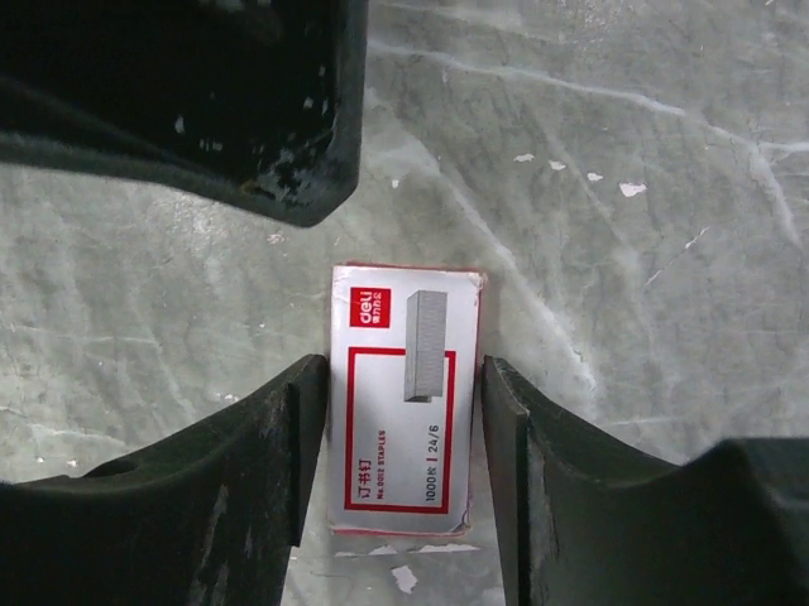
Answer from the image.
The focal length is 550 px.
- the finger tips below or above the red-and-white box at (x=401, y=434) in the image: above
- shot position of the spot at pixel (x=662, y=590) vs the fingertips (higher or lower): lower
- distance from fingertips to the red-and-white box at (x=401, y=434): 18 mm
